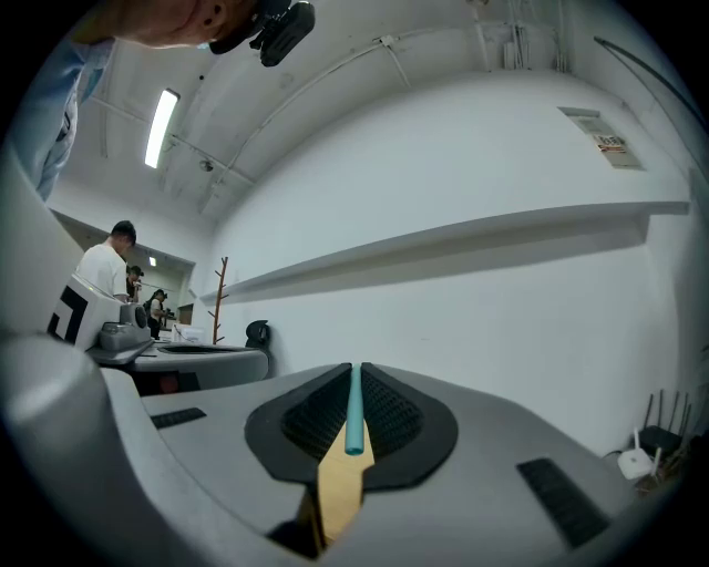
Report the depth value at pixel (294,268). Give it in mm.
It's roughly 1045 millimeters from the lens.
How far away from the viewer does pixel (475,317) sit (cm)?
About 58.5 centimeters.
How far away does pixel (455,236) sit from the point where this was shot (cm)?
Close to 64.8 centimeters.
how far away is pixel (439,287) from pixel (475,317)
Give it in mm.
~199 millimeters
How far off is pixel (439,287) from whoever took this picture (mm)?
692 millimeters.
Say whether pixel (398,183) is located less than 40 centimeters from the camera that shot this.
no
